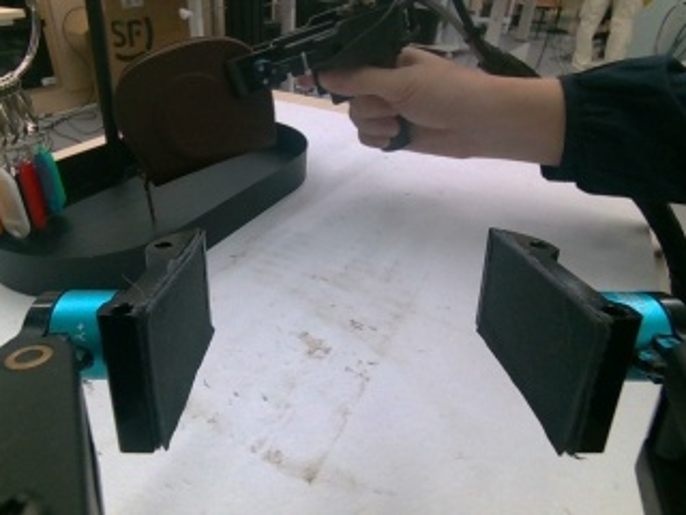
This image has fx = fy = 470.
- distance from camera to the spot at pixel (x=352, y=194)?
- 419 mm
- distance from camera to the spot at pixel (x=599, y=277)?
- 341 mm
- distance from camera to the spot at pixel (x=588, y=93)?
- 335 mm
- distance from camera to the spot at pixel (x=82, y=297)?
- 84 mm
